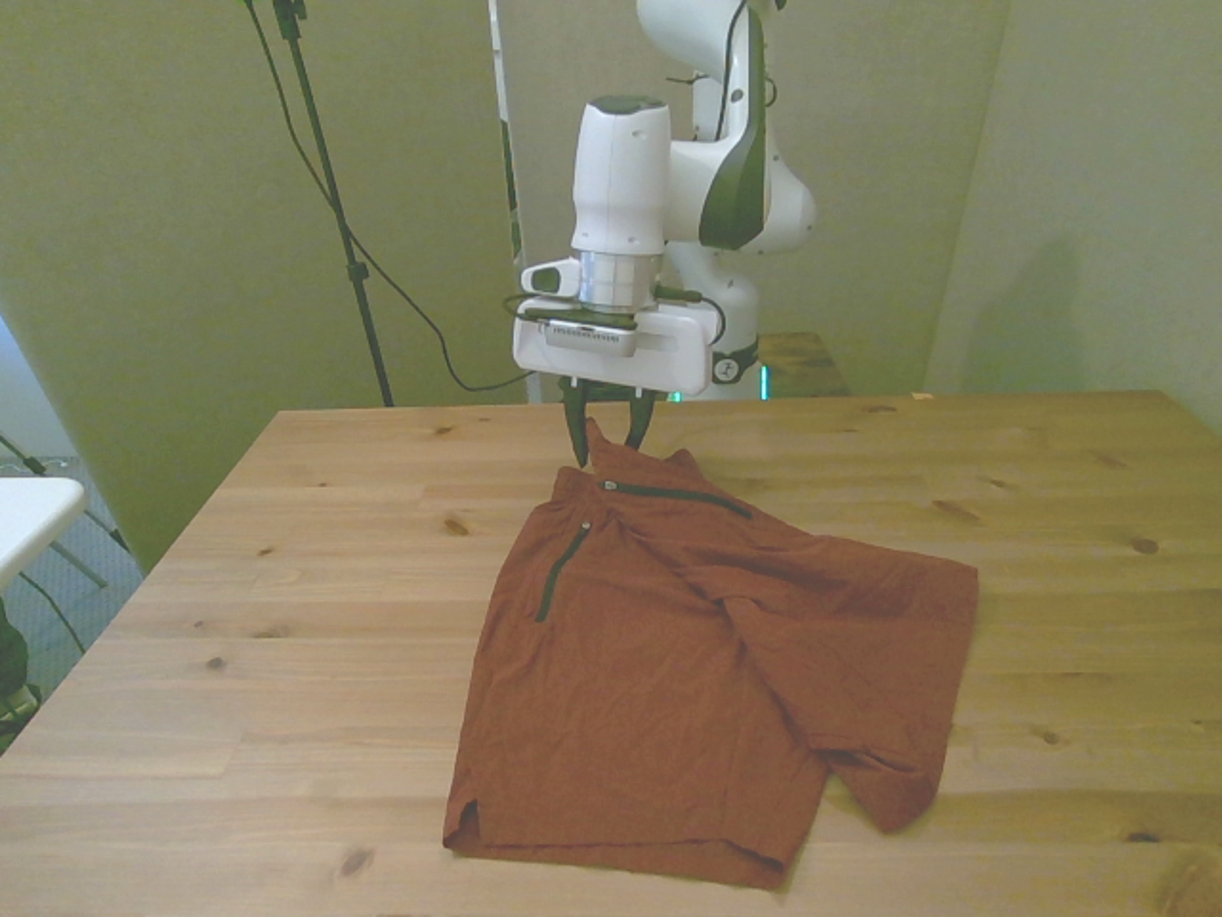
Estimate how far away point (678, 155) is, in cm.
70.7
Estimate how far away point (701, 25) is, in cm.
74.8
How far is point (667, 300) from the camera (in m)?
0.695
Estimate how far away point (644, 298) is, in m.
0.686
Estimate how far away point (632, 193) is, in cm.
64.0
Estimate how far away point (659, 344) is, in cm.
70.1
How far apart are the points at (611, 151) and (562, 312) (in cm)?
15.5
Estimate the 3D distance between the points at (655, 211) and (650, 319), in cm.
9.6
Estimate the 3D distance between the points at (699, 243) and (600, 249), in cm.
13.0
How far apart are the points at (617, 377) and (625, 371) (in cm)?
1.0
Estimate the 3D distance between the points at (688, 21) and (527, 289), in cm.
32.4
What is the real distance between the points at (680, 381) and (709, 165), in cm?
20.3
